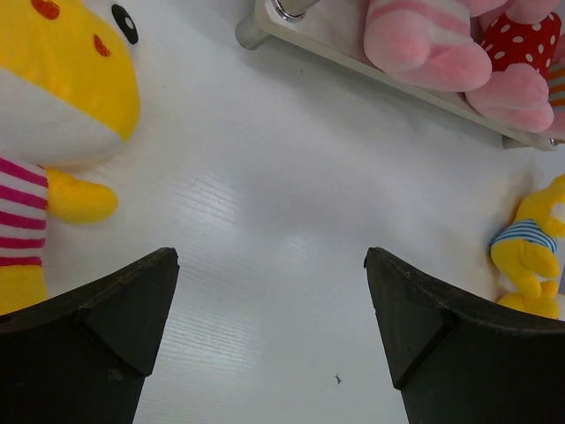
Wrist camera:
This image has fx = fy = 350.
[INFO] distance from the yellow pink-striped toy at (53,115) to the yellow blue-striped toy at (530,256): 557 mm
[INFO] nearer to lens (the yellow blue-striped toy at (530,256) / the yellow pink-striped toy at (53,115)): the yellow pink-striped toy
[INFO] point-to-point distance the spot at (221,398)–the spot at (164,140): 227 mm
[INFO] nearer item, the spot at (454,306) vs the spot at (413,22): the spot at (454,306)
